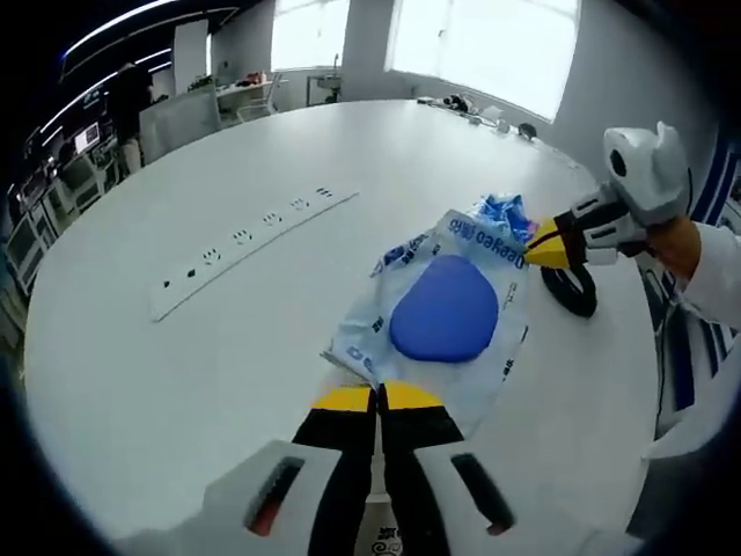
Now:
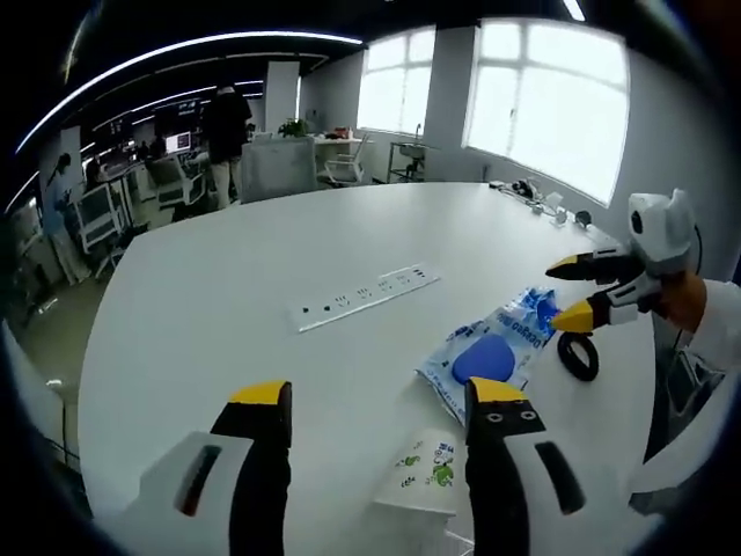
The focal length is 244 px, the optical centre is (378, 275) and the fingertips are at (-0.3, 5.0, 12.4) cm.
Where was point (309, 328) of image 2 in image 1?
[170, 310]
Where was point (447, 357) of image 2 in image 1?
[379, 310]
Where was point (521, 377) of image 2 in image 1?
[510, 321]
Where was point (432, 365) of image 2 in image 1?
[355, 332]
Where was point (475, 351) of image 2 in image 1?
[426, 288]
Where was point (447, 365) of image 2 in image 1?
[381, 326]
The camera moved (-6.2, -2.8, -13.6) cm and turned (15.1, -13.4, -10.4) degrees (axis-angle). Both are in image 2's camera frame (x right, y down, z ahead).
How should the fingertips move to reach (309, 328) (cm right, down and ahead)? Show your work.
In image 1: (170, 310)
Lens distortion: too large to triangulate
Estimated depth ≈ 33.6 cm
Right of the camera ≈ -9.9 cm
Down from the camera ≈ 7.6 cm
Offset = (right, down, depth) − fingertips = (-9.9, 7.6, 33.6) − (-0.3, 5.0, 12.4) = (-9.6, 2.6, 21.2) cm
Would the fingertips close on that exact spot? no
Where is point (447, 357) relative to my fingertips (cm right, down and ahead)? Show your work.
In image 1: (379, 310)
Lens distortion: too large to triangulate
Estimated depth ≈ 30.9 cm
Right of the camera ≈ 9.3 cm
Down from the camera ≈ 11.1 cm
Offset = (right, down, depth) − fingertips = (9.3, 11.1, 30.9) − (-0.3, 5.0, 12.4) = (9.6, 6.1, 18.5) cm
Would the fingertips close on that exact spot? no
